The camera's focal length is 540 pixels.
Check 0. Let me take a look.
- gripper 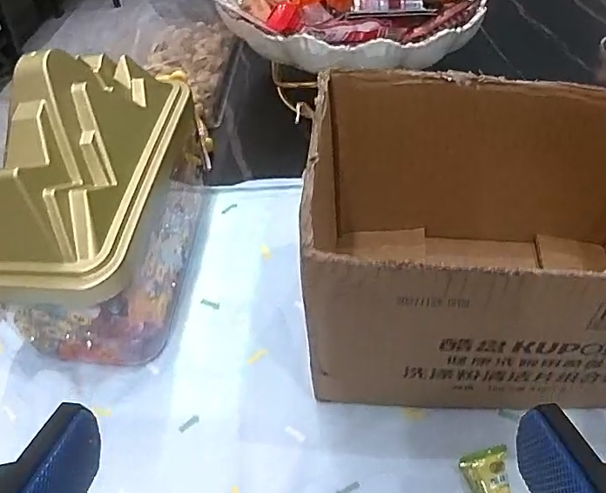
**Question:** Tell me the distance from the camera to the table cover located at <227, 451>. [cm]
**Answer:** 31.4

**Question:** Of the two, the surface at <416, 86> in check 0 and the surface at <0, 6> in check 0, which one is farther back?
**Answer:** surface at <0, 6> in check 0

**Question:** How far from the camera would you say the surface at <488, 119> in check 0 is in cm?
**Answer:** 31.6

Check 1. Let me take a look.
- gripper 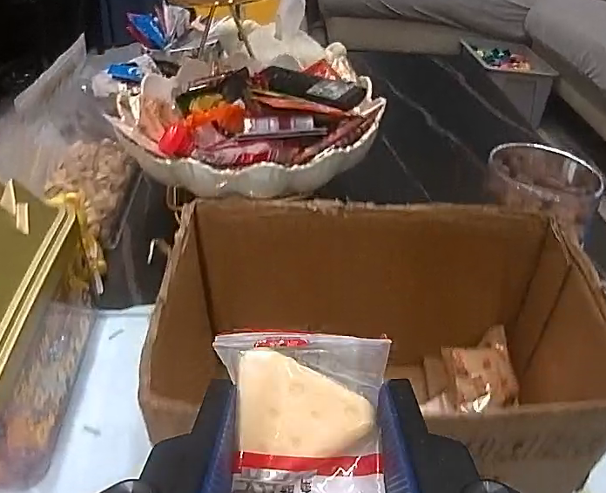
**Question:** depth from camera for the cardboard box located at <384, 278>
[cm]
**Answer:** 34.5

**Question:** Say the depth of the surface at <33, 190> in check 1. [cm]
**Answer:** 48.4

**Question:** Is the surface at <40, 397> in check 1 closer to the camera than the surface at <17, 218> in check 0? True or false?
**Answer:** False.

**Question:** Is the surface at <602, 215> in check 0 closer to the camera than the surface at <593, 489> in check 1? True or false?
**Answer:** False.

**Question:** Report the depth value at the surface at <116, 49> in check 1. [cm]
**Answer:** 239.9

